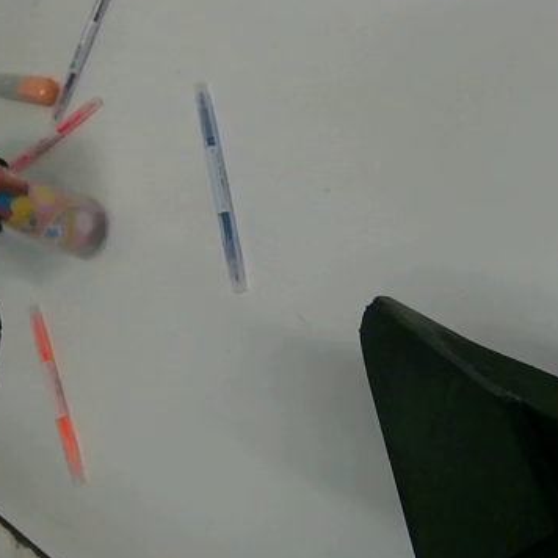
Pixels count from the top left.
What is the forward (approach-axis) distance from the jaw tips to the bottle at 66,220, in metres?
0.220 metres

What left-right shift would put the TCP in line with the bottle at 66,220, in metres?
0.088 metres to the left

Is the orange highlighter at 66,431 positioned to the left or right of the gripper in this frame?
left

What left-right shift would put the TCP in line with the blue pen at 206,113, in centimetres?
1.6 centimetres to the right

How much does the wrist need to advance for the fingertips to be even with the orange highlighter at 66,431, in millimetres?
110 millimetres

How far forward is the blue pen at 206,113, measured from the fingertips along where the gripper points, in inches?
10.3 inches

